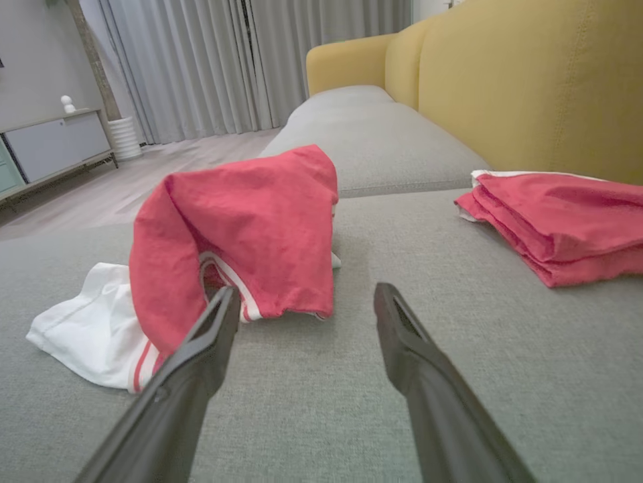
- depth of the spot at pixel <41, 280>
- roughly 339 mm
- depth of the spot at pixel <205, 235>
- roughly 240 mm
- depth of the spot at pixel <228, 276>
- roughly 254 mm
- depth of the spot at pixel <430, 71>
- roughly 1286 mm
- depth of the spot at pixel <266, 55>
- roughly 3408 mm
